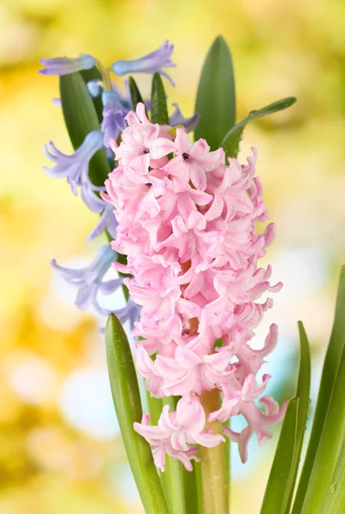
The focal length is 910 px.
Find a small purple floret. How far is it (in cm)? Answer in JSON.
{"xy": [92, 279], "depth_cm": 37.3}
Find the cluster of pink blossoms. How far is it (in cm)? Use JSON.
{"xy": [193, 283], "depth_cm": 30.9}
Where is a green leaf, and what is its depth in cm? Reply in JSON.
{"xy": [300, 410], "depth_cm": 34.9}
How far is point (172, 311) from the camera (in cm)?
30.9
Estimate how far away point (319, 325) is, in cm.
47.2
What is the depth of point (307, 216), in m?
0.469
